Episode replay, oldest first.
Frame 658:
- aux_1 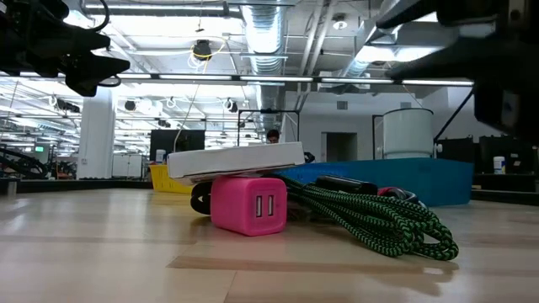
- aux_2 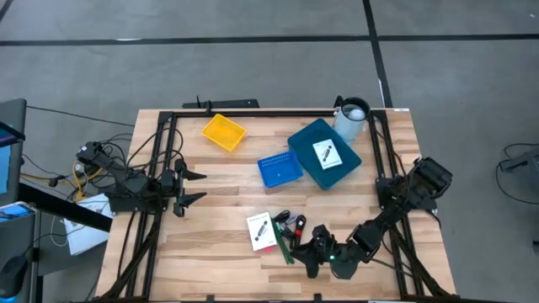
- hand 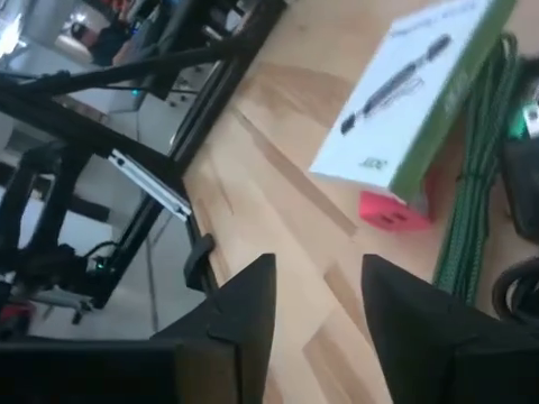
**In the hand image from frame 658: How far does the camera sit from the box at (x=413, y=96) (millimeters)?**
183 millimetres

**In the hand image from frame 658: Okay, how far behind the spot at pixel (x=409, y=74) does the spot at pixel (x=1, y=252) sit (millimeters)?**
365 millimetres

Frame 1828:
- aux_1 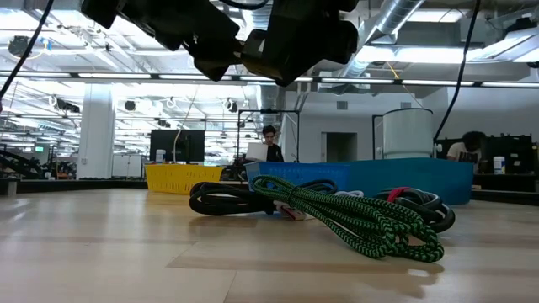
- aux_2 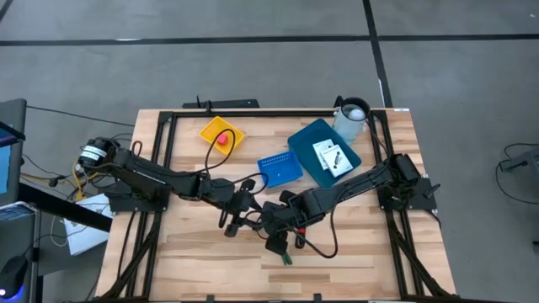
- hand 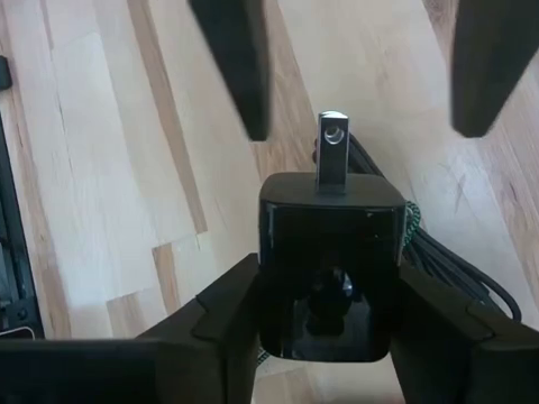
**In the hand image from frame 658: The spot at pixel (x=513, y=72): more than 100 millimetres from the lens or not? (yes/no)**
yes

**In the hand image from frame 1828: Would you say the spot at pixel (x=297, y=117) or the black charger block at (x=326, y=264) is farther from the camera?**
the spot at pixel (x=297, y=117)

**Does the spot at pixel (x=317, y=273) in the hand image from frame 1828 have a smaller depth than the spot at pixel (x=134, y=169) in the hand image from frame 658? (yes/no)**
yes

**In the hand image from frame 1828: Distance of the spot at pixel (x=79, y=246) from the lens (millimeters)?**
269 millimetres

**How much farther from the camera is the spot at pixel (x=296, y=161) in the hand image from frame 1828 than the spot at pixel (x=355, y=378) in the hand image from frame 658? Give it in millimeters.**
34 millimetres

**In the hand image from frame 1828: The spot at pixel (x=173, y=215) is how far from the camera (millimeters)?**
255 millimetres

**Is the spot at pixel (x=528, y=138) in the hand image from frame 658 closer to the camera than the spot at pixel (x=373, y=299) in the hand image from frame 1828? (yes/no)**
no

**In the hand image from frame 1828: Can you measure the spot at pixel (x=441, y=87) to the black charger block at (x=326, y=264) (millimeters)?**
193 millimetres

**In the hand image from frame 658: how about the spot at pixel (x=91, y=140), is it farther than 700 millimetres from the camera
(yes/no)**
no

